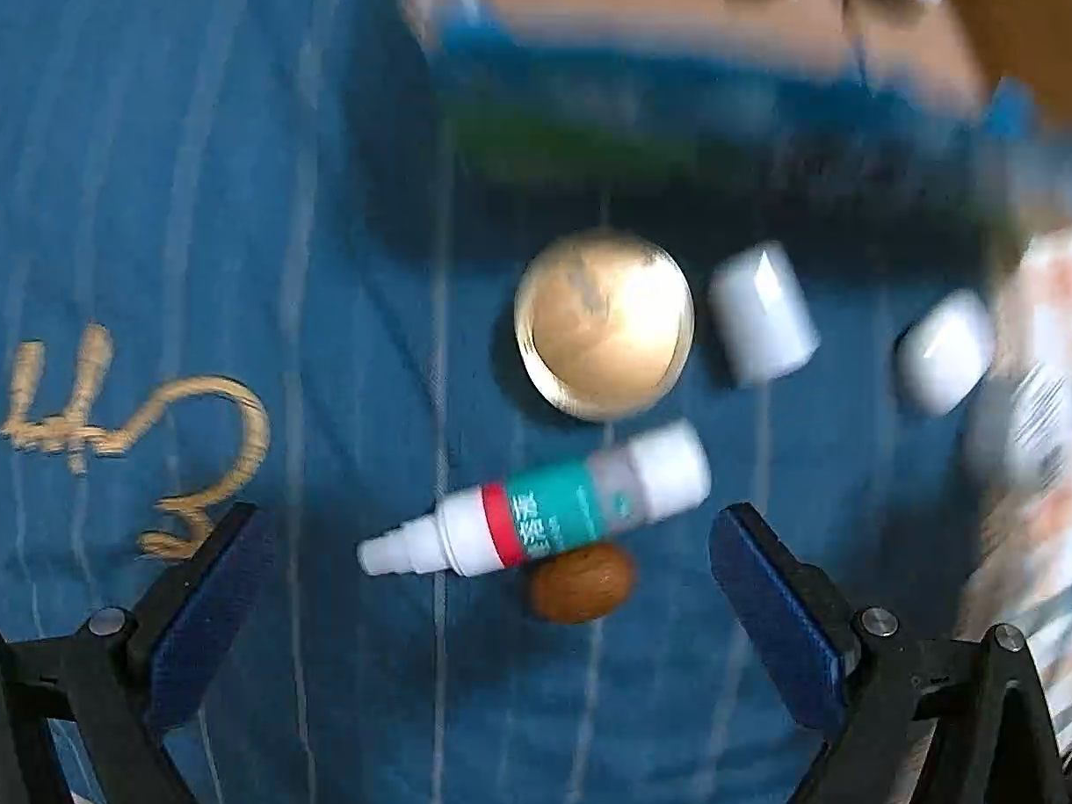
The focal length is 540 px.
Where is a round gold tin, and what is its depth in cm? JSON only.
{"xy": [605, 314], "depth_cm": 19.0}
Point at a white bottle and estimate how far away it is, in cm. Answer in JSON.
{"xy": [654, 476], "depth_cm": 17.8}
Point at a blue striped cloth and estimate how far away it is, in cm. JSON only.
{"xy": [185, 242], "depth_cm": 21.6}
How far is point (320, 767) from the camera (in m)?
0.19
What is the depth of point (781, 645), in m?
0.07
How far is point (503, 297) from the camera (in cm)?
20.7
